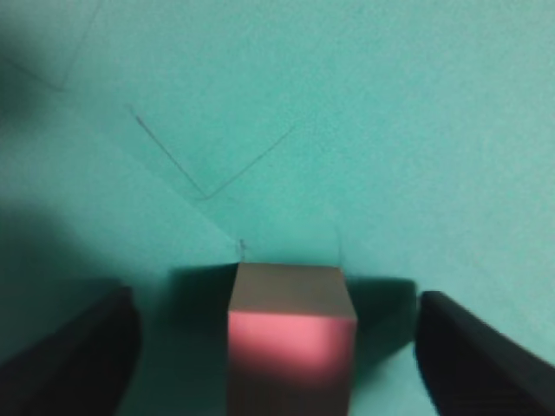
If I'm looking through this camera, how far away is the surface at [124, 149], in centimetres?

11.8 cm.

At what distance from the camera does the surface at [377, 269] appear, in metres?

0.126 m.

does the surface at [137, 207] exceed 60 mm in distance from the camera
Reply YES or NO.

YES.

